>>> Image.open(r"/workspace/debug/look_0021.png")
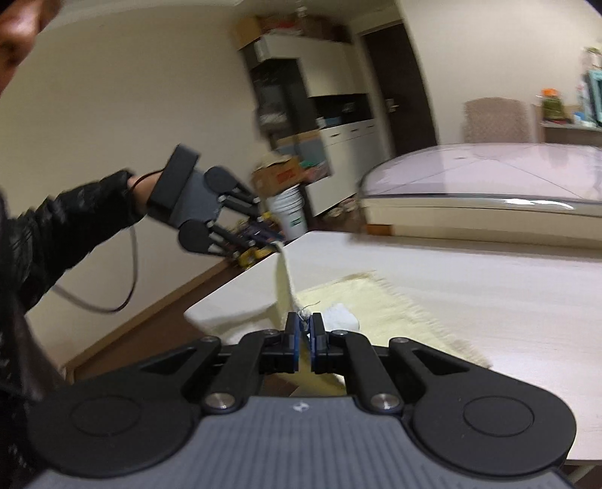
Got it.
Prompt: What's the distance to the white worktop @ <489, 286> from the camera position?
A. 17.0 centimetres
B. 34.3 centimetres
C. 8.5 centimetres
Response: B. 34.3 centimetres

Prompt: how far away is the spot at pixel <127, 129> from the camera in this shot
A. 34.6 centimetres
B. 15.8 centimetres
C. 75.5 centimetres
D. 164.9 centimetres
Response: D. 164.9 centimetres

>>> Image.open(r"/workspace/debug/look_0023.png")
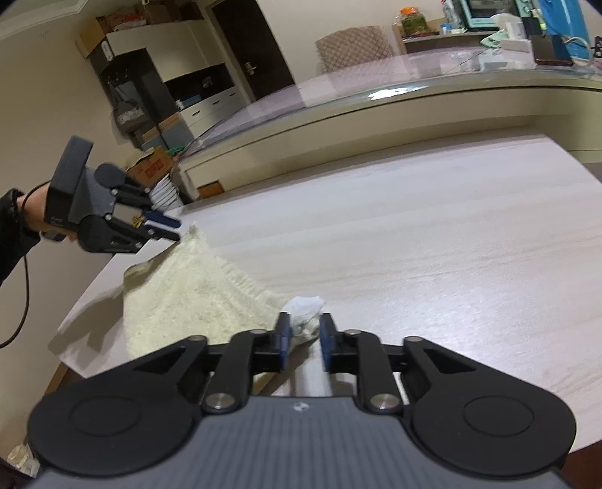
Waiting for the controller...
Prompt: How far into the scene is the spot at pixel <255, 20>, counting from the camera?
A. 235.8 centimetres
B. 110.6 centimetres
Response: A. 235.8 centimetres

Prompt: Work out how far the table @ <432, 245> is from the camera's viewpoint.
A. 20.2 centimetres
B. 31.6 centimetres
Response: A. 20.2 centimetres

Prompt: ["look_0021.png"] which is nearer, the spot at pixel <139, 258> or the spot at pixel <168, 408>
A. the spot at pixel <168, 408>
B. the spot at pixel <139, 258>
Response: A. the spot at pixel <168, 408>

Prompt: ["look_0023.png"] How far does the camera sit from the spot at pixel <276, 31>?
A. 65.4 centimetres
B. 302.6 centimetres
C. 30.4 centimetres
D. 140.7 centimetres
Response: D. 140.7 centimetres

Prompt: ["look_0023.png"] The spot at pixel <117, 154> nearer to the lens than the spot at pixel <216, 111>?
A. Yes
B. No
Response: A. Yes

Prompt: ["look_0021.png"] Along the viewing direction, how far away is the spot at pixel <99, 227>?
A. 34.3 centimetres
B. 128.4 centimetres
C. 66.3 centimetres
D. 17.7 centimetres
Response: A. 34.3 centimetres

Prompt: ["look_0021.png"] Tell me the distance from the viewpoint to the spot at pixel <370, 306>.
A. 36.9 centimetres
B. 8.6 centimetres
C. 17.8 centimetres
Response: A. 36.9 centimetres

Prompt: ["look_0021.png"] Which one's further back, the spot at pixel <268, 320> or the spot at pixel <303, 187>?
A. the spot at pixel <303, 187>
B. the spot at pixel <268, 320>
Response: A. the spot at pixel <303, 187>

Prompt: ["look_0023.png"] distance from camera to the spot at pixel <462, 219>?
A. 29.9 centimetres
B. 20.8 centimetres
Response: B. 20.8 centimetres

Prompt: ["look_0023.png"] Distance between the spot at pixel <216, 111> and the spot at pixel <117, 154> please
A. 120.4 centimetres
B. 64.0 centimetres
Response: A. 120.4 centimetres

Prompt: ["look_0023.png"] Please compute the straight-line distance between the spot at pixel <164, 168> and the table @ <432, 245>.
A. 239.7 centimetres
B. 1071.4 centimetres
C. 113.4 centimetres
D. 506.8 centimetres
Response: A. 239.7 centimetres

